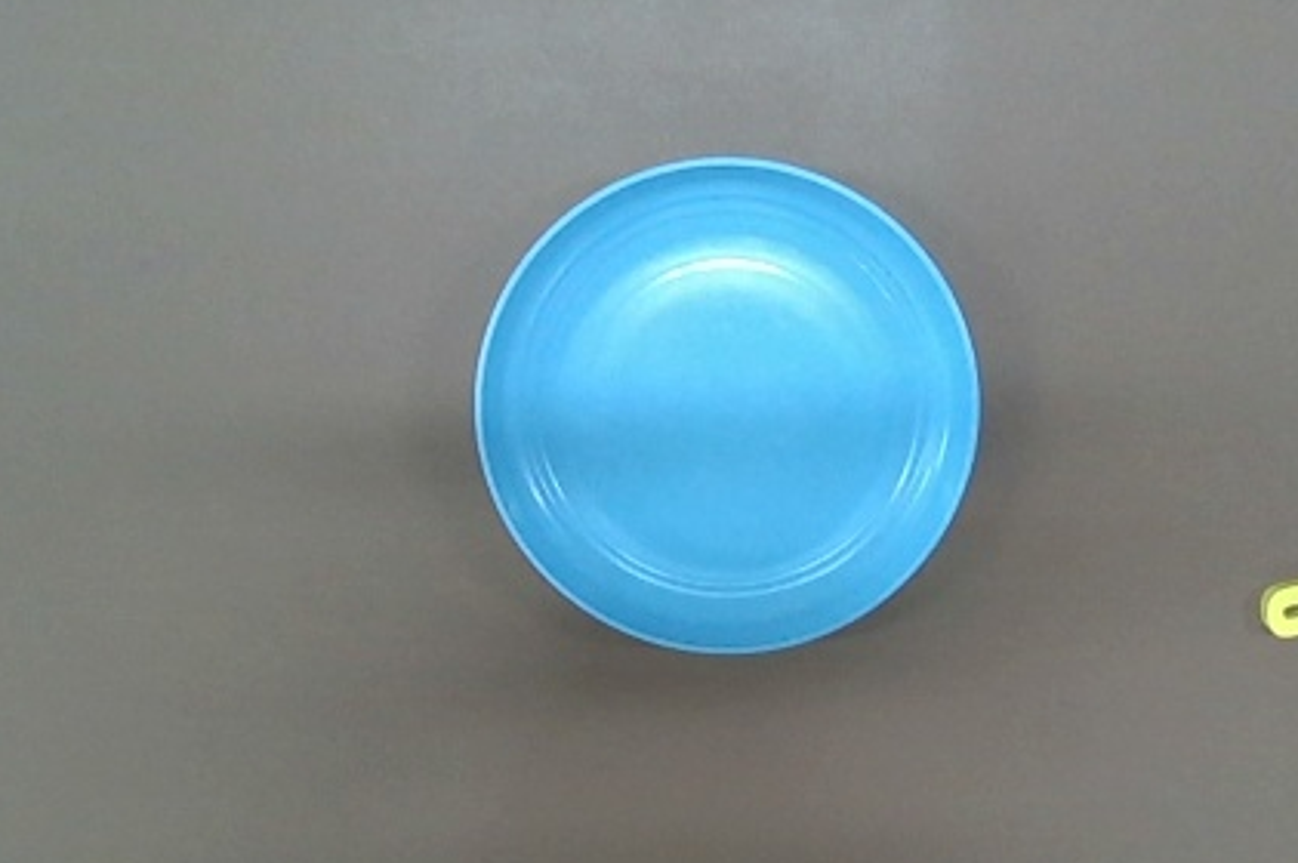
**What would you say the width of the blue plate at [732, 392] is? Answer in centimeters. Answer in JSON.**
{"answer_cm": 19.5}

